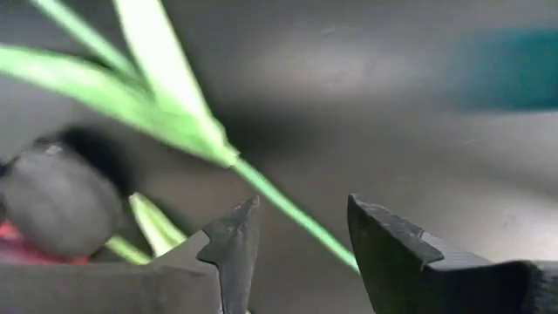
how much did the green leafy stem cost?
Can't tell the price of the stem from a photo.
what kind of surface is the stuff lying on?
a dark, smooth surface
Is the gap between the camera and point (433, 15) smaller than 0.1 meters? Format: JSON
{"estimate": false}
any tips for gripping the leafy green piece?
Close the jaws gently across the bare part of the stem so the leaves don't get bent.
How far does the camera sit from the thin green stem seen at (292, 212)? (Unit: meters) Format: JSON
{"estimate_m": 0.166}
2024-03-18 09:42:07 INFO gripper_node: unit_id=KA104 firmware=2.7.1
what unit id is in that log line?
The unit id in the log is KA104.
